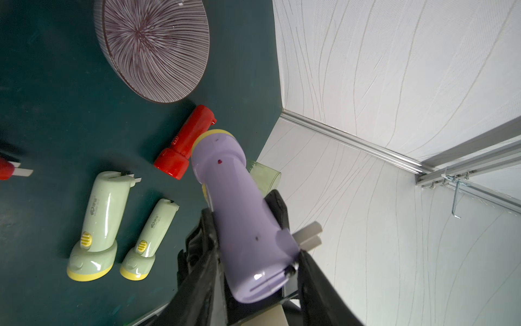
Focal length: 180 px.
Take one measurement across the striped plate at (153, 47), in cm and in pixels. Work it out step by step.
Actual size ≈ 10.8 cm
Edge pixels: (102, 51), (209, 51)
Size in pixels = 209 − 102 = 107 px
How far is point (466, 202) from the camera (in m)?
0.60
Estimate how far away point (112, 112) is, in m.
0.21
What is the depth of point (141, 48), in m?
0.20
